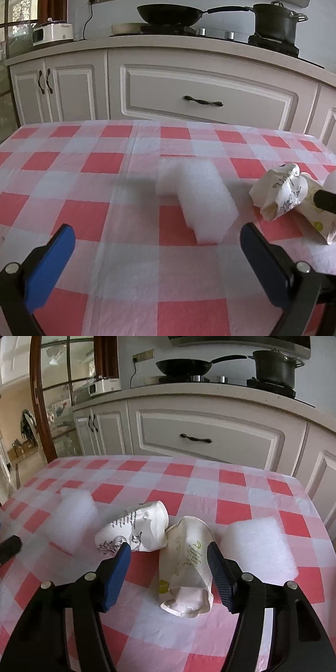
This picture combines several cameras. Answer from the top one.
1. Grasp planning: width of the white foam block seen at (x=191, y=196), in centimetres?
4.9
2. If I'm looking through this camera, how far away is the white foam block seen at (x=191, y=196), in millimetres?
174
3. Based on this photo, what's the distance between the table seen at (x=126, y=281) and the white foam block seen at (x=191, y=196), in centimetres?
9.4
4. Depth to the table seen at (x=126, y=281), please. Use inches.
5.9
